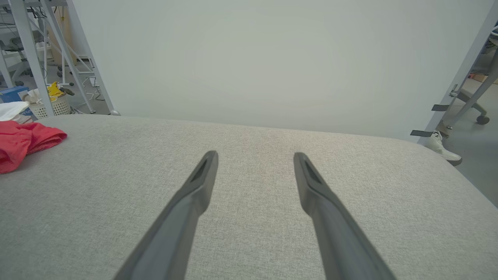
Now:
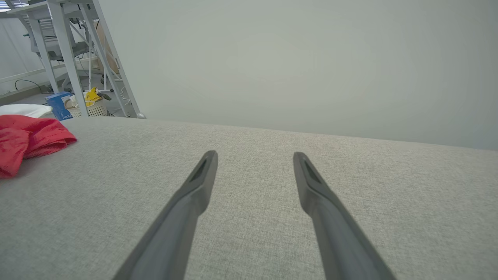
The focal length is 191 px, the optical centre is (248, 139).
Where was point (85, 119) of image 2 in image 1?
[68, 116]
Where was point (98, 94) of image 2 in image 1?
[60, 89]
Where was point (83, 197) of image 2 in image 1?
[99, 176]
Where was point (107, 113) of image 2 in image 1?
[70, 109]
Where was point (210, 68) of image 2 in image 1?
[183, 71]
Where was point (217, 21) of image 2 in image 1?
[190, 33]
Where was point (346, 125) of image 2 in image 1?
[295, 120]
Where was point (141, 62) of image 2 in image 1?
[116, 62]
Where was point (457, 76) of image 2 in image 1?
[369, 85]
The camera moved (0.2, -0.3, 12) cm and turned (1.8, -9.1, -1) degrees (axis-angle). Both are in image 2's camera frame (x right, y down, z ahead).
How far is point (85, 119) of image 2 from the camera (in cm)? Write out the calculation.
In image 1: (68, 116)
Lens distortion: too large to triangulate
Estimated depth ≈ 47.2 cm
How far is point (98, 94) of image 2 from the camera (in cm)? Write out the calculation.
In image 1: (60, 89)
Lens distortion: too large to triangulate
Estimated depth ≈ 133.4 cm
